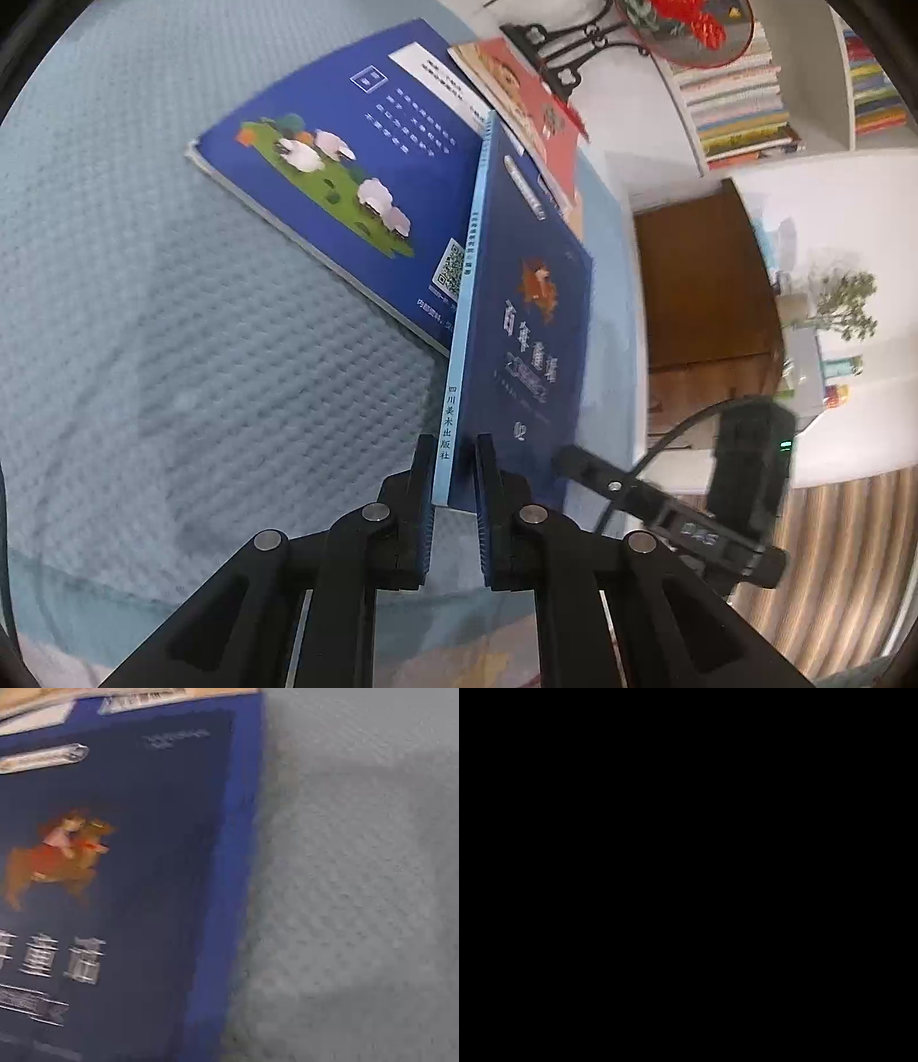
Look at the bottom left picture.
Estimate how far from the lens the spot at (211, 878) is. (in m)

0.145 m

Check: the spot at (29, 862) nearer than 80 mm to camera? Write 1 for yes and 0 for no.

0

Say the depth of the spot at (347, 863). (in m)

0.144 m

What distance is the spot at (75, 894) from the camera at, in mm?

153 mm

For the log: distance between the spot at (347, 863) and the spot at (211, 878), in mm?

50 mm

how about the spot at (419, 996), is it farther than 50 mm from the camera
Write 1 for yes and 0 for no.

1

